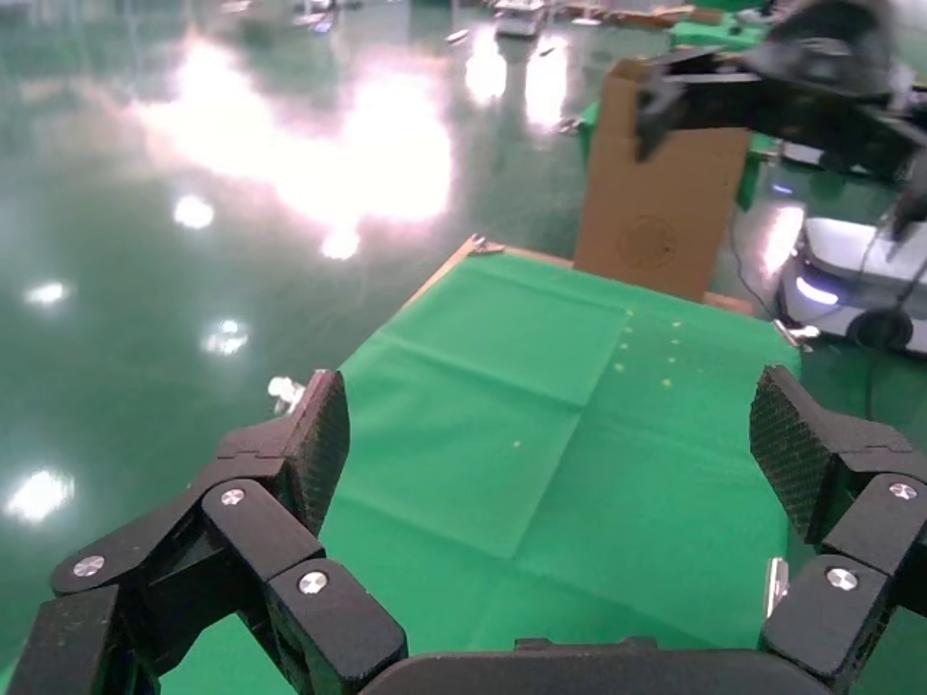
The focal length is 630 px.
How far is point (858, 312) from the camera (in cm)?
217.3
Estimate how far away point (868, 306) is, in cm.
215.8
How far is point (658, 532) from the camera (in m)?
0.69
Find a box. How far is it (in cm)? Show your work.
Position in the image: (658, 201)
Opposite edges: (590, 163), (734, 196)
Size in pixels = sqrt((734 - 590)^2 + (196 - 163)^2) = 148 px
Physical size ≈ 39.3 cm
Distance = focal length * physical size / size in pixels = 630 * 39.3 / 148 = 167.3 cm
